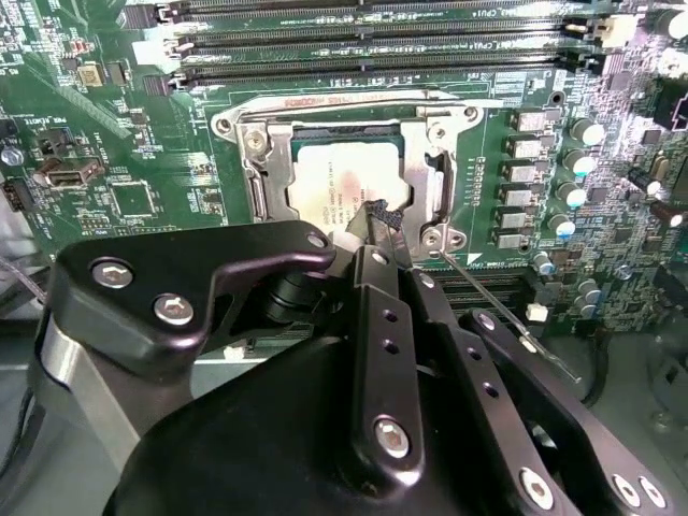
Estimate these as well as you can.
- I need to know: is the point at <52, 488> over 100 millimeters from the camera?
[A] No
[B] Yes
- B
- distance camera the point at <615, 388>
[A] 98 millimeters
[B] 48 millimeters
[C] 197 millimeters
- C
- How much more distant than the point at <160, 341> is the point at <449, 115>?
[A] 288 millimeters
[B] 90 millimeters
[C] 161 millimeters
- B
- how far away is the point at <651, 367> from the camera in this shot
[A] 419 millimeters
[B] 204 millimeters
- B
